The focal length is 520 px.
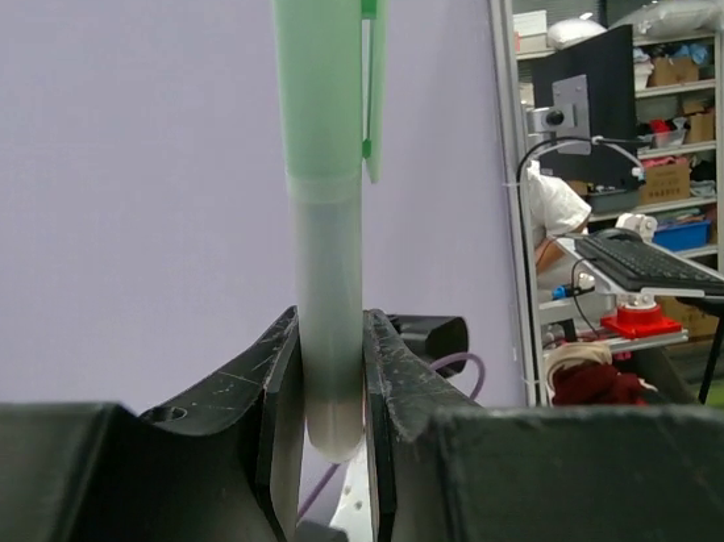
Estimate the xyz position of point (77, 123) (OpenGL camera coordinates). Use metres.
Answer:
(-0.413, 0.214, -0.731)

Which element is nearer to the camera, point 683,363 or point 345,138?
point 345,138

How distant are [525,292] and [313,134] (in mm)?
797

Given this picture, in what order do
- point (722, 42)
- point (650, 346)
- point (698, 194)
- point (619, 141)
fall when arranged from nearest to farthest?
point (619, 141)
point (650, 346)
point (722, 42)
point (698, 194)

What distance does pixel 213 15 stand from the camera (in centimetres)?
72.0

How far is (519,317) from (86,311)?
27.07 inches

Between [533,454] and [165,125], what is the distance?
0.804 meters

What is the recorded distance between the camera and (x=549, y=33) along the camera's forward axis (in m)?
3.065

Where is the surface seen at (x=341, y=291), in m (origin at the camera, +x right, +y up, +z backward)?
(-0.004, -0.004, -0.105)

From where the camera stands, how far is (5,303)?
77.3cm

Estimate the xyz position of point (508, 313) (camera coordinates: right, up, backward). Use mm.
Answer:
(243, -71, -857)

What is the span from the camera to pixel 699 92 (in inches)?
141.93

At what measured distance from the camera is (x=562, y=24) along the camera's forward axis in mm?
3032

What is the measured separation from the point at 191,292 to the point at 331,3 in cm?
77.4

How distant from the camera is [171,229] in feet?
2.551

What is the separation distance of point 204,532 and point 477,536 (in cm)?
3.0

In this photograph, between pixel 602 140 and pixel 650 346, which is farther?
pixel 650 346

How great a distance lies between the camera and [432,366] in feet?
1.627

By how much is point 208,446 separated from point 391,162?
0.763 meters

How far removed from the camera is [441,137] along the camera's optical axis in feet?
2.580

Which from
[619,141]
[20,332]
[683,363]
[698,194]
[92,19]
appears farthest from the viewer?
[698,194]

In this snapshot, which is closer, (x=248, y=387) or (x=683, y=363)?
(x=248, y=387)

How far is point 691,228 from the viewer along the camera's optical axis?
3750 mm
